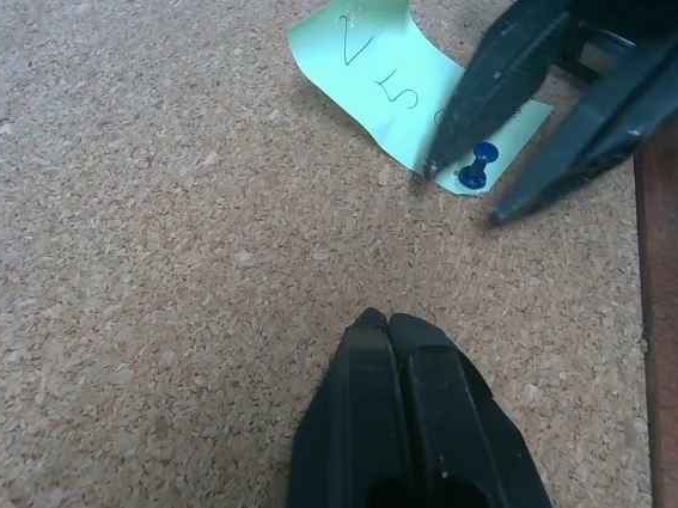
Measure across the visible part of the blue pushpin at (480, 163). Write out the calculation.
True size ≈ 1.3 cm
Opposite edges: (466, 186), (493, 144)
Size in the image = √((493 − 466)² + (186 − 144)²) = 50 px
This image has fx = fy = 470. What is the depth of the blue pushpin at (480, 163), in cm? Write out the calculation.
Depth = focal length × true size / size in the image = 470 × 1.3 / 50 = 12.2 cm
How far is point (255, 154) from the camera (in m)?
0.134
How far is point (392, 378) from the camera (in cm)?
7.1
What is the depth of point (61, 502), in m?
0.085
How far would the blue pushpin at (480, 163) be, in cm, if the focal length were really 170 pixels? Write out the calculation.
Depth = focal length × true size / size in the image = 170 × 1.3 / 50 = 4.4 cm
